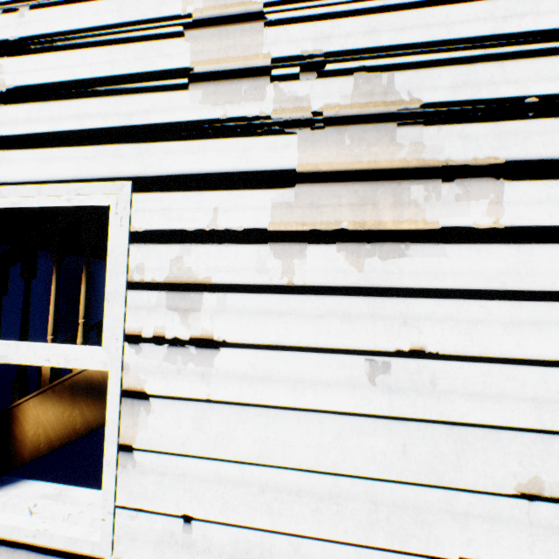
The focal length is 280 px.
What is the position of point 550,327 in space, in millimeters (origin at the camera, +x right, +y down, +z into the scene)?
(946, 166, 975)

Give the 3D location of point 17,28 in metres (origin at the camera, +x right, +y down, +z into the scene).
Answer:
(-1.31, -1.26, 1.40)

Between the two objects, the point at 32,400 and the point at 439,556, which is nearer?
the point at 439,556

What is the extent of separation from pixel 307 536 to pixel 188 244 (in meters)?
1.24

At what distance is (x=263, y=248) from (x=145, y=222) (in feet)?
1.80

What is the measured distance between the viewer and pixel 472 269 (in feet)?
3.36

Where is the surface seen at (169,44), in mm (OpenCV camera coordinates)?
(-501, -1063, 1267)

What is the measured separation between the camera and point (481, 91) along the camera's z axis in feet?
3.45

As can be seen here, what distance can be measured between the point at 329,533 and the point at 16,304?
10523 millimetres

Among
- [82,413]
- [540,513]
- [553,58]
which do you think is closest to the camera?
[540,513]

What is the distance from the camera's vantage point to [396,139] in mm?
1089

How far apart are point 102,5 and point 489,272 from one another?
2.08 meters

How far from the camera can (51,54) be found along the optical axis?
53.7 inches

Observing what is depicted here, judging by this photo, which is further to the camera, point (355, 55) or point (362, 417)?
point (355, 55)

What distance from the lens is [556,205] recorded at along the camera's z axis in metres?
0.99

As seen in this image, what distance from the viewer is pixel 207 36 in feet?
4.07

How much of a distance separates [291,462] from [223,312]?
644mm

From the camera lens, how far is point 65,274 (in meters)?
9.44

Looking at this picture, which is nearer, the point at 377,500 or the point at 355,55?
the point at 377,500

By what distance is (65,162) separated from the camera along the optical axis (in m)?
1.32

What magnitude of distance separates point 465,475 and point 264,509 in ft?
2.47

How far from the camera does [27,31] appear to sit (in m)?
1.39

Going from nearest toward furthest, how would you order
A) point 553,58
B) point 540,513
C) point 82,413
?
point 540,513 < point 553,58 < point 82,413
